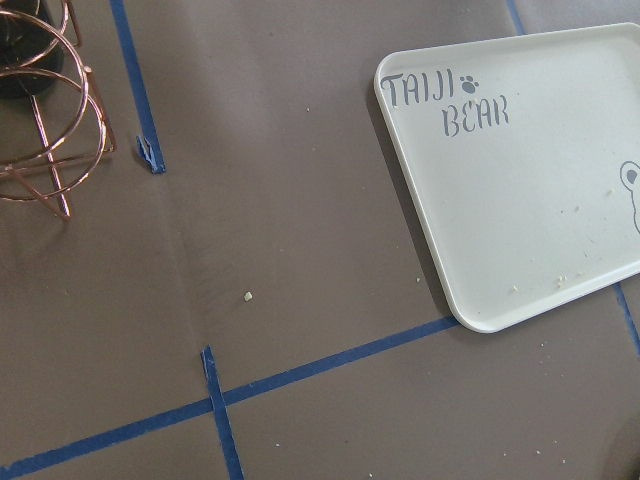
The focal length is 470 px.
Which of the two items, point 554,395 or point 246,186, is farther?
point 554,395

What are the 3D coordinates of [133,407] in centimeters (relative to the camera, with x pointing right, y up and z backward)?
(-12.9, -11.4, -32.1)

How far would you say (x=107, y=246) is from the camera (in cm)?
33.7

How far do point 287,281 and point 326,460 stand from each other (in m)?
0.14

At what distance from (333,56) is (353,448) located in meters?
0.34

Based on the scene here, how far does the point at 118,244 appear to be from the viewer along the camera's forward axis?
0.34 m

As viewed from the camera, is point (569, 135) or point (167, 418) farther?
point (569, 135)

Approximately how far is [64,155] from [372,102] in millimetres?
259

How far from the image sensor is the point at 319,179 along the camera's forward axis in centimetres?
39.6

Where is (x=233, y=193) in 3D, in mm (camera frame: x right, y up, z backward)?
(-69, 39, -372)

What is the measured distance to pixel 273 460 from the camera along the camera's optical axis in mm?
340

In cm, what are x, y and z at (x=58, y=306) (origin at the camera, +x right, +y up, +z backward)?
(-18.1, -4.4, -32.0)

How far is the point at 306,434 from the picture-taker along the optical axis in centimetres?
35.0

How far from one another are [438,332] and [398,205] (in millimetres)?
116

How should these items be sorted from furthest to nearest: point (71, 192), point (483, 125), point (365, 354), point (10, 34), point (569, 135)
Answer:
point (569, 135), point (483, 125), point (365, 354), point (71, 192), point (10, 34)

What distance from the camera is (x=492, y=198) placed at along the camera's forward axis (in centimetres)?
44.3

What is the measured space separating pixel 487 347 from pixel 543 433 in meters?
0.09

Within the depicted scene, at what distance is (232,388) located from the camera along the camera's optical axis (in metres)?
0.34

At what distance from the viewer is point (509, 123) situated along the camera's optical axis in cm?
46.7

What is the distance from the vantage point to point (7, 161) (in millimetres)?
324

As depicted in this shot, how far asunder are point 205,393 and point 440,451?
19.5 centimetres

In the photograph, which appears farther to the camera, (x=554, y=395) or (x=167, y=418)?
(x=554, y=395)

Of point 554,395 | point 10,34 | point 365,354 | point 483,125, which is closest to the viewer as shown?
point 10,34
